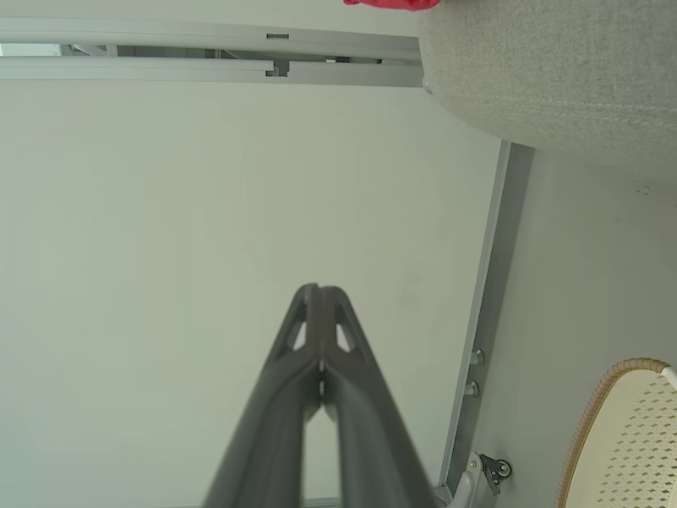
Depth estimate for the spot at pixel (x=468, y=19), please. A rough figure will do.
Approximately 12 inches
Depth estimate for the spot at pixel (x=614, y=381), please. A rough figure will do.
Approximately 17 inches
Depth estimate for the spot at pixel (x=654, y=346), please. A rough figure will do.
Approximately 22 inches
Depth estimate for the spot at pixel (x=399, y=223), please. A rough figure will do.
Approximately 31 inches
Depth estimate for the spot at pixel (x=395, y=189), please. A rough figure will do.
Approximately 30 inches
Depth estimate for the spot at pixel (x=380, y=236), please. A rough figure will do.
Approximately 31 inches
